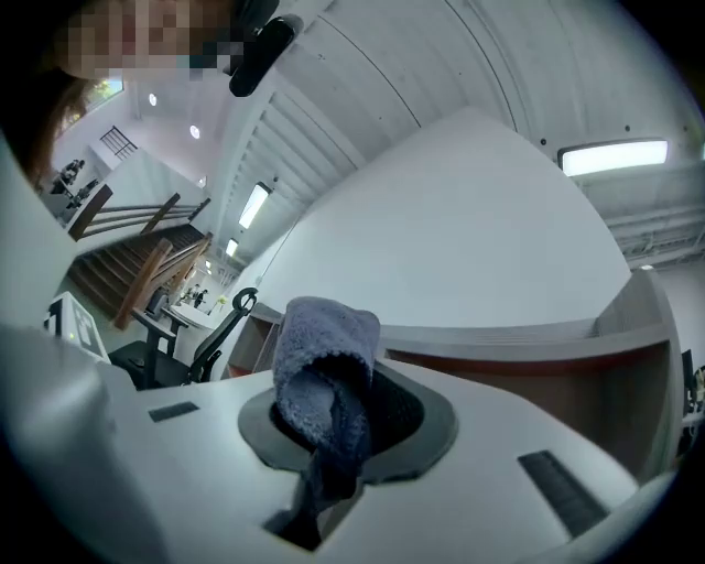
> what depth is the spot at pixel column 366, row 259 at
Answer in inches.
19.6
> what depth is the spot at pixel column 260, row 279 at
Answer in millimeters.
1487
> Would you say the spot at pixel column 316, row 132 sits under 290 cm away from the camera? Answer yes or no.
Yes.
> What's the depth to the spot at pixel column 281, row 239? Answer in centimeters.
196.4
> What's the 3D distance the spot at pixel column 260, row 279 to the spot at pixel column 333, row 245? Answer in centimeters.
111.8
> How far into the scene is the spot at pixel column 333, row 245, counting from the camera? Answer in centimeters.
72.8
